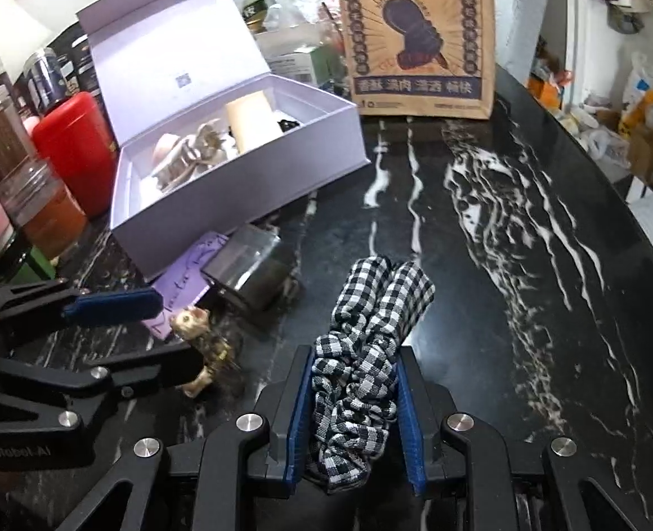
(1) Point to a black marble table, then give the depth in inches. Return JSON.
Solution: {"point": [503, 273], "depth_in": 7.4}
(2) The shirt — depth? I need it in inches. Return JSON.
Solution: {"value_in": null}
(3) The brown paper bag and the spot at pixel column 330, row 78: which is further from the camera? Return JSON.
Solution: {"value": "spot at pixel column 330, row 78"}
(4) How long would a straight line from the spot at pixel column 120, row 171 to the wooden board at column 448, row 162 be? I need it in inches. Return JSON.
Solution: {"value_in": null}
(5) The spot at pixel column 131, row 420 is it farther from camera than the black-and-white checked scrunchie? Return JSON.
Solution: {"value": true}
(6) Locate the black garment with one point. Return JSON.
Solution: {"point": null}
